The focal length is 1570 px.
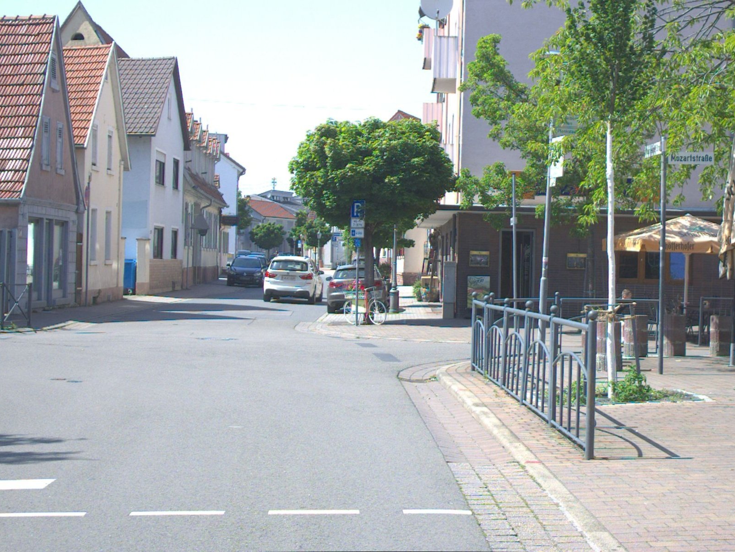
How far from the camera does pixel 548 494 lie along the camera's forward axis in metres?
9.75

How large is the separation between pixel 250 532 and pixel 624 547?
194 cm

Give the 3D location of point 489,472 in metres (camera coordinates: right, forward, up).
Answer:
(0.84, 10.83, -1.34)

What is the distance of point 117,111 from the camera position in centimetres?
4789

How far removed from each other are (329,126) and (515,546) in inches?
1222

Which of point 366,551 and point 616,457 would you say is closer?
point 366,551

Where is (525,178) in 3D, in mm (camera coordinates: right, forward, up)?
(3426, 34068, 2091)

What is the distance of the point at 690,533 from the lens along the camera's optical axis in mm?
8178

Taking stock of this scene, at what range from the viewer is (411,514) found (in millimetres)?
8871

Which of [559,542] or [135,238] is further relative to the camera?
[135,238]

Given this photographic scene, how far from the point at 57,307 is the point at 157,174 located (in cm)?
1805

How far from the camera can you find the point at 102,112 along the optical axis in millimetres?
45870

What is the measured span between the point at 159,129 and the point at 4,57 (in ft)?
53.9

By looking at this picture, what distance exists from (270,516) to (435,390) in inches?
413

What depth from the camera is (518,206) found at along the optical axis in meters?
40.0

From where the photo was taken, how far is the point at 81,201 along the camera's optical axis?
43.2 meters

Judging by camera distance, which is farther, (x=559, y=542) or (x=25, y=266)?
(x=25, y=266)

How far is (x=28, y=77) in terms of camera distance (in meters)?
40.2

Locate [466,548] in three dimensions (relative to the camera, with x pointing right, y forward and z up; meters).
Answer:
(0.50, 7.85, -1.35)

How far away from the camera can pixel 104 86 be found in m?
46.9

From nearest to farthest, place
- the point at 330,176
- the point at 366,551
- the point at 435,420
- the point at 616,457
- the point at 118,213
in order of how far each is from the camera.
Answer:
the point at 366,551
the point at 616,457
the point at 435,420
the point at 330,176
the point at 118,213

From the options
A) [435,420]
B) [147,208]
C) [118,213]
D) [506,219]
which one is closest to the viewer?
[435,420]

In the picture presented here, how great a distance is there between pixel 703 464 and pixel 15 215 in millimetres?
29435
